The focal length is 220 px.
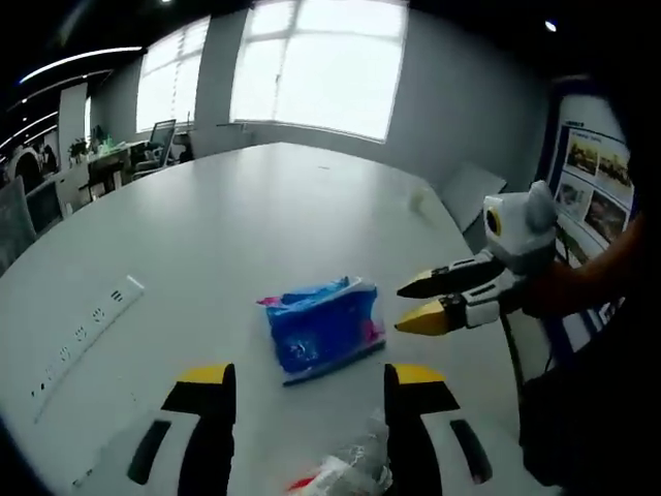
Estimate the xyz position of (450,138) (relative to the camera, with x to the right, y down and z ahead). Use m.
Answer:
(1.019, -0.979, 1.326)

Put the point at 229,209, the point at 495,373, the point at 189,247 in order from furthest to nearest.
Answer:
the point at 229,209
the point at 189,247
the point at 495,373

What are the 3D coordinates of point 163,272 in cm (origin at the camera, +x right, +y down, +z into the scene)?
(-25.1, 1.6, 27.9)

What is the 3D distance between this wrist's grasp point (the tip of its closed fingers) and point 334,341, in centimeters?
10.2

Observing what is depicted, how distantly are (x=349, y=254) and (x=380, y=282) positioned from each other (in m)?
0.08

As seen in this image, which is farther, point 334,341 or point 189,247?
point 189,247

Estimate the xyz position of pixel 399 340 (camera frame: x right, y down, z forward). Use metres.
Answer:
(0.093, 0.096, 0.245)

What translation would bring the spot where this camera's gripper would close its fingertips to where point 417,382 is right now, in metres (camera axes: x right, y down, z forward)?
(0.045, 0.003, -0.044)

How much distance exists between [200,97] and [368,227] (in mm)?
2759

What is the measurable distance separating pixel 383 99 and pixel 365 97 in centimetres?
16.1

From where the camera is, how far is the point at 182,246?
33.2cm

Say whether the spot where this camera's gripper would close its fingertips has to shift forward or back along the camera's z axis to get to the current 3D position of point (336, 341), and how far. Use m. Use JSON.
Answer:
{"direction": "forward", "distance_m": 0.096}

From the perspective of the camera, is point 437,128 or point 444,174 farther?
point 444,174

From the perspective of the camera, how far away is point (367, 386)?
19.7 centimetres

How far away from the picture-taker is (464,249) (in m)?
0.46

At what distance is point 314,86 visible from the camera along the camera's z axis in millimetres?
1522

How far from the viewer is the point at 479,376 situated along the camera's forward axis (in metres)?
0.20

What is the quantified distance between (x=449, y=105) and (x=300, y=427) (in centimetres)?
197.8

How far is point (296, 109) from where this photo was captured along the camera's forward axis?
1.70 meters

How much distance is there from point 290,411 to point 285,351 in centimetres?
6.1

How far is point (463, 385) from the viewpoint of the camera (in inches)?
7.63

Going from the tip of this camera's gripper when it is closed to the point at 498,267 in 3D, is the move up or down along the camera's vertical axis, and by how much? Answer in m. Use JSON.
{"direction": "up", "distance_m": 0.045}

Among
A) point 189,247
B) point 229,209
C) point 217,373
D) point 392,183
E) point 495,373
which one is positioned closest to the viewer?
point 217,373

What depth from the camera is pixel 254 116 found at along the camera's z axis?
183.7 centimetres

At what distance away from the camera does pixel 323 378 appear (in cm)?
20.0

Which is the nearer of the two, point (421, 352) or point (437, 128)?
point (421, 352)

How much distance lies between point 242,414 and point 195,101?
3.03 metres
